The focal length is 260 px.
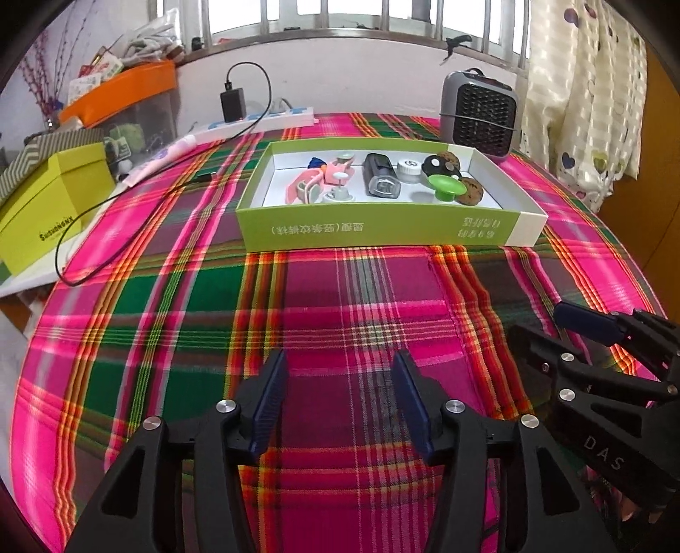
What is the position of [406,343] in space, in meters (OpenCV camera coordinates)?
(0.035, 0.029, 0.133)

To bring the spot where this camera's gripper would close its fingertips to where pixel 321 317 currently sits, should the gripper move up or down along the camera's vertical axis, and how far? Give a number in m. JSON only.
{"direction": "up", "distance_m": 0.019}

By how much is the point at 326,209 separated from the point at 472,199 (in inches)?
5.82

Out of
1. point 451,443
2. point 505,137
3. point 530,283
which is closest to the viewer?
point 451,443

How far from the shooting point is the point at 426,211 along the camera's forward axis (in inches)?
6.25

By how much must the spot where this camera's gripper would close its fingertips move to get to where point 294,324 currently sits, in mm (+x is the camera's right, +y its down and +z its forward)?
(-25, -15, 11)

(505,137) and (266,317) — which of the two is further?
(505,137)

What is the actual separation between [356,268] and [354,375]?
0.072m

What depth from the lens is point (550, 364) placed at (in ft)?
0.287

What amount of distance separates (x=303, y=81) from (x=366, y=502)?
2.282 ft

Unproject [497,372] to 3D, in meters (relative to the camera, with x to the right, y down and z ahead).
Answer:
(0.086, 0.045, 0.118)

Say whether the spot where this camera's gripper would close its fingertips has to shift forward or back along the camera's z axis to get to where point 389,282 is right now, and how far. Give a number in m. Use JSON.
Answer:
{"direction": "forward", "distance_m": 0.030}

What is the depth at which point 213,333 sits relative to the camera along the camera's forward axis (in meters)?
0.138

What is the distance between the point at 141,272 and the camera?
6.73 inches

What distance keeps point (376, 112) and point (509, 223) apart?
53.7 cm

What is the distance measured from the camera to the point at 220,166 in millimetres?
294

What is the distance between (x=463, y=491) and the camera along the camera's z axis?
0.042 metres

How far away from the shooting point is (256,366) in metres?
0.125

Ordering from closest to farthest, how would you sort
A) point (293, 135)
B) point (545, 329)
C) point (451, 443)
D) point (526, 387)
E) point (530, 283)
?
point (451, 443) < point (526, 387) < point (545, 329) < point (530, 283) < point (293, 135)

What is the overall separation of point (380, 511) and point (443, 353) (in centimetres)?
8.6

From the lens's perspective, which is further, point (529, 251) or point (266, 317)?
point (529, 251)

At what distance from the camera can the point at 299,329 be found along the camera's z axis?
0.458 ft

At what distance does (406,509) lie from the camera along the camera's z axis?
7.8 cm

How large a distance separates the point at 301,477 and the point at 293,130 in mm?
466

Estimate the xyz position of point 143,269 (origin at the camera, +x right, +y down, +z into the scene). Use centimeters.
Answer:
(-16.4, -1.6, 17.3)

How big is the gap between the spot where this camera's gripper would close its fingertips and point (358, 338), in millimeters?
14
